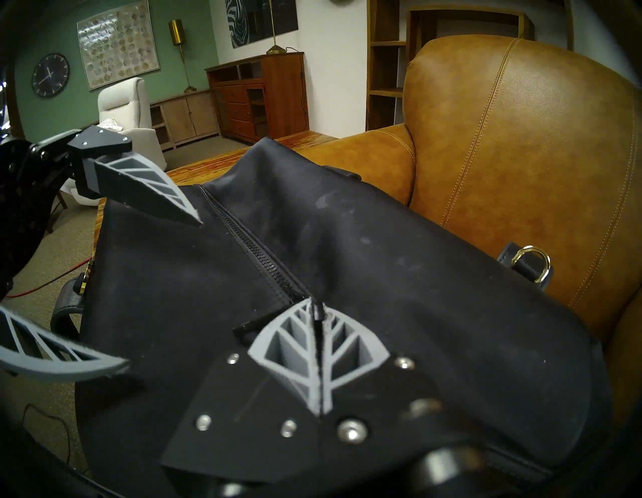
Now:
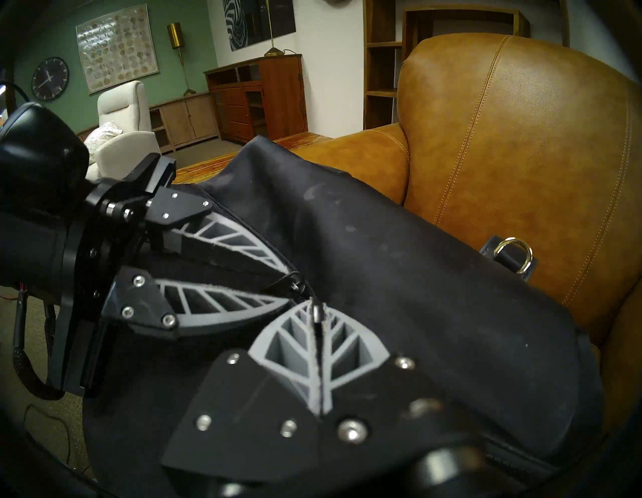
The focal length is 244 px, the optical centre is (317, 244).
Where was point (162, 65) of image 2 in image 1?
[163, 61]
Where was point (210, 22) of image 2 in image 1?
[211, 19]
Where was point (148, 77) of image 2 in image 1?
[149, 74]
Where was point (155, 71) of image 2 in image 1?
[156, 67]
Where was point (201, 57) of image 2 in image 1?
[202, 54]
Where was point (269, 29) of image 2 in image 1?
[271, 26]
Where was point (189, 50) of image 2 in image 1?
[190, 47]
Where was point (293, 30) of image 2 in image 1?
[295, 28]
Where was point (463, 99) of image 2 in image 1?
[471, 102]
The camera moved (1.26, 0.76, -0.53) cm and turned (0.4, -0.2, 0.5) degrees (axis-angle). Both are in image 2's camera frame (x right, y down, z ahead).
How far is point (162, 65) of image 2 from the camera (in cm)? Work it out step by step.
In image 1: (163, 61)
Lens distortion: too large to triangulate
Depth by eye ~ 293.9 cm
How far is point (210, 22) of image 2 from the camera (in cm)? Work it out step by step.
In image 1: (211, 19)
Lens distortion: too large to triangulate
Depth by eye ~ 302.3 cm
